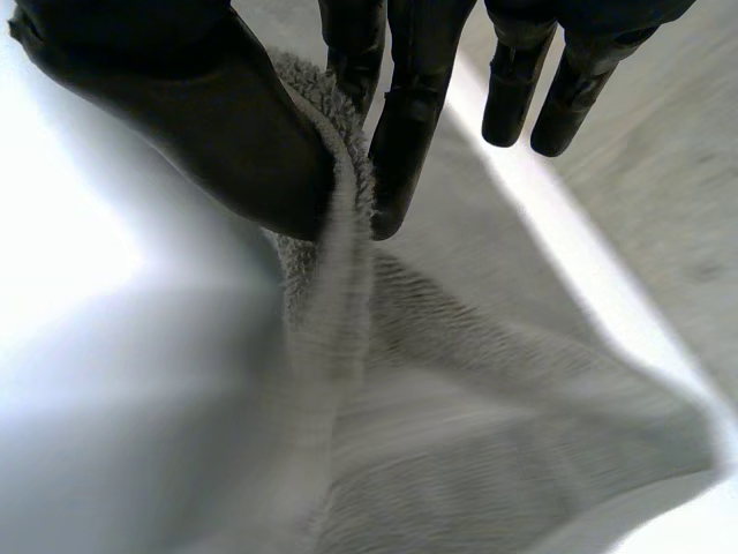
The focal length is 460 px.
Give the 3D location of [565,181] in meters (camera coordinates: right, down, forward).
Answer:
(0.295, -0.134, 0.665)

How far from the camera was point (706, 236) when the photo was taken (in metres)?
0.543

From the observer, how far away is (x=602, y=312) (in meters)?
0.473

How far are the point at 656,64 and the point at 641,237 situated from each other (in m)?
0.224

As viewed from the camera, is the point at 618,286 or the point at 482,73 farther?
the point at 482,73

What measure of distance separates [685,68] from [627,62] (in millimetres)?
70

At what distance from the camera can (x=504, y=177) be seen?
531 mm

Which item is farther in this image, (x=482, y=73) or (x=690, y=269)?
(x=482, y=73)

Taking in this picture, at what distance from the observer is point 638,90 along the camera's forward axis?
0.596 m

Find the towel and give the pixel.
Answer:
(484,426)

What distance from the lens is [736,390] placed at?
52.2cm

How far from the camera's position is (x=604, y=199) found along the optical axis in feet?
2.053

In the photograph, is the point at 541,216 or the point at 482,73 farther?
the point at 482,73

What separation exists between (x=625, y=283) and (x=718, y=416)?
17.8cm

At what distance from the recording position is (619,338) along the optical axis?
0.460 m

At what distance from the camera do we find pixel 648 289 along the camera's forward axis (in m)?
0.587

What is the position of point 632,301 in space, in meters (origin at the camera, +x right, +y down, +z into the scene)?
(0.331, 0.035, 0.558)

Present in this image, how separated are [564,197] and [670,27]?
0.792 ft
